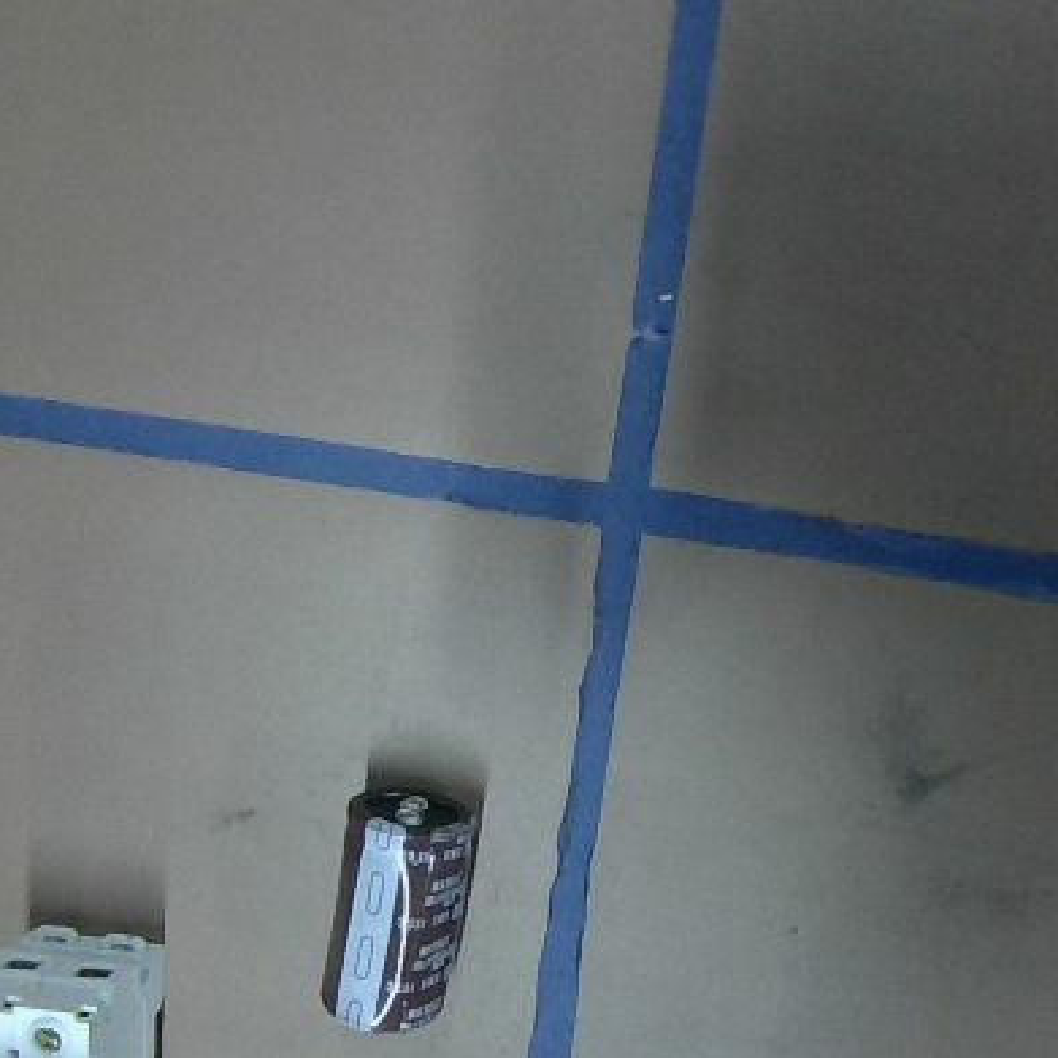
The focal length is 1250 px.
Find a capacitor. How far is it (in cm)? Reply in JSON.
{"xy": [407, 840], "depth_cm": 28.1}
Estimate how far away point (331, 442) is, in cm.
29.5
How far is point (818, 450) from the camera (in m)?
0.289
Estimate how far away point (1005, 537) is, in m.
0.291
